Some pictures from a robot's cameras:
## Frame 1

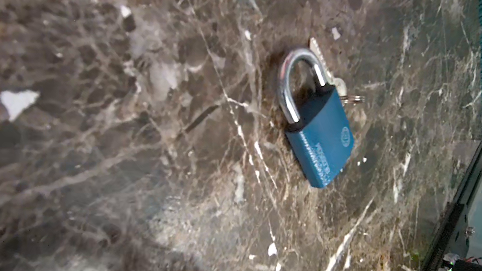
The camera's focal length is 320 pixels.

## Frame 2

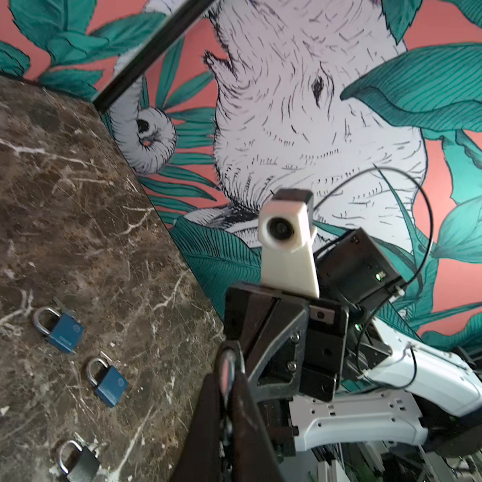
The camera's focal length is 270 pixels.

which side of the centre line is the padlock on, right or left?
Left.
